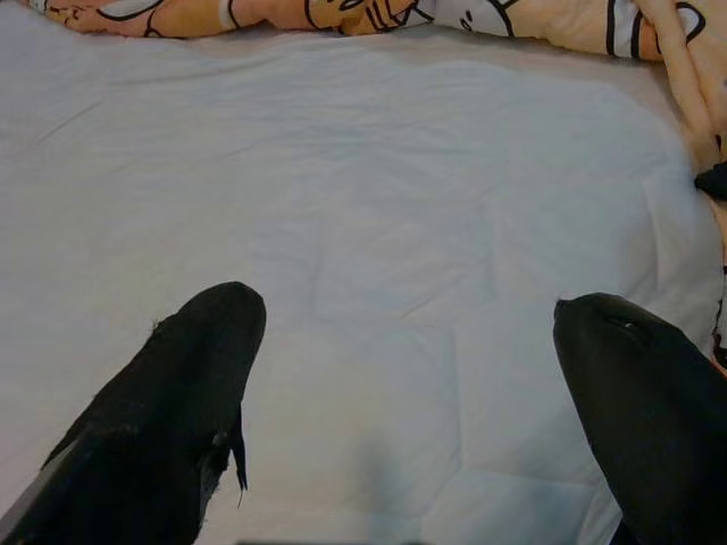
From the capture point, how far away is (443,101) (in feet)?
1.527

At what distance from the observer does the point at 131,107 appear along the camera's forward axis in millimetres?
560

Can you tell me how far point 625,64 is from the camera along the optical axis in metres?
0.452

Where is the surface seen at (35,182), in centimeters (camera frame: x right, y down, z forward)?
(-35.0, -9.9, 49.2)

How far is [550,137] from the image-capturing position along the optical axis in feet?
1.344

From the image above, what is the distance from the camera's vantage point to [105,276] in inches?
15.16

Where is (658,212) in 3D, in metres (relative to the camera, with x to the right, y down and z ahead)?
(0.219, -0.048, 0.355)

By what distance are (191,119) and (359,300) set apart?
12.95 inches

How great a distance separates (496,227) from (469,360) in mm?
113

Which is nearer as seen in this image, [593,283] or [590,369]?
[590,369]

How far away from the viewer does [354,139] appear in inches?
17.75

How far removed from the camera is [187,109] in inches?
21.10

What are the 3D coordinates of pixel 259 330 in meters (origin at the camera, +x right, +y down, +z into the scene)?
(-0.024, 0.012, 0.104)

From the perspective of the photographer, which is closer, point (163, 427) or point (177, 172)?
point (163, 427)

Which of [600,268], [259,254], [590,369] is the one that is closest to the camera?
[590,369]

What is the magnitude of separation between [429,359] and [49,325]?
0.291m

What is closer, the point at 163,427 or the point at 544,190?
the point at 163,427

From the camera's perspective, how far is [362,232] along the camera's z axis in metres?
0.373

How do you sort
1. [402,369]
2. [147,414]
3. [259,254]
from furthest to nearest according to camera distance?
1. [259,254]
2. [402,369]
3. [147,414]

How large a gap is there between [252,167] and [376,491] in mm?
313

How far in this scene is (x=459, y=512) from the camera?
0.254 meters

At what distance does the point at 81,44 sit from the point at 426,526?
812 millimetres

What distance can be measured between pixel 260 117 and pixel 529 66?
283mm
